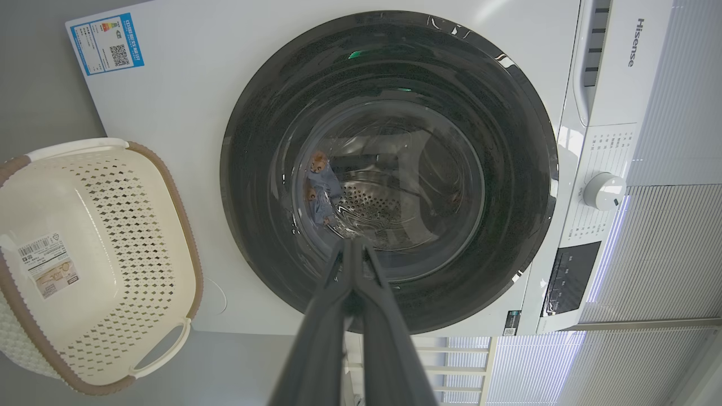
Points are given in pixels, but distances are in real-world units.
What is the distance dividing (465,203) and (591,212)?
17.9 centimetres

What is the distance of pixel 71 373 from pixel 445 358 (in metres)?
1.504

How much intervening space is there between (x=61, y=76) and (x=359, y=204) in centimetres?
47.3

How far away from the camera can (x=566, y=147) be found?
1.113ft

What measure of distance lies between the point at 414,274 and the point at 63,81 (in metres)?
0.591

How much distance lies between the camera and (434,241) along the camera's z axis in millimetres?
433

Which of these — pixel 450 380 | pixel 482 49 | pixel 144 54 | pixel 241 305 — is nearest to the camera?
pixel 482 49

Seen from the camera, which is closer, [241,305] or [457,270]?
[457,270]

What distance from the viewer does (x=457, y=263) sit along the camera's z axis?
41.5cm

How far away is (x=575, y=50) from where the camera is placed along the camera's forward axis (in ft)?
0.955

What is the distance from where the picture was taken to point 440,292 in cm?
42.6

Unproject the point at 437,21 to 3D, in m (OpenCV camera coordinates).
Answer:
(0.082, -0.183, 0.284)

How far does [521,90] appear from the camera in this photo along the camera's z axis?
0.297 metres

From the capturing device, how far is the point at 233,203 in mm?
383

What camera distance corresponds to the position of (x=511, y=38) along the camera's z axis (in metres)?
0.294

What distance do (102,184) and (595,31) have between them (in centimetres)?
66.7

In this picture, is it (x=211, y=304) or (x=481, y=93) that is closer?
(x=481, y=93)

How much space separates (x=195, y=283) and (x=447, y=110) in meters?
0.459

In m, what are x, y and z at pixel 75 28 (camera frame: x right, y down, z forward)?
(-0.394, -0.233, 0.356)

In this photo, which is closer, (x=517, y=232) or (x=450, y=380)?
(x=517, y=232)

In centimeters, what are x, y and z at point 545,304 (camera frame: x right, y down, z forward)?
(31.3, 18.3, 45.6)

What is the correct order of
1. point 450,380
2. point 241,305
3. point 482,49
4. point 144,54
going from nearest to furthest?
point 482,49, point 144,54, point 241,305, point 450,380

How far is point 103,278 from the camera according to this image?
41.5cm
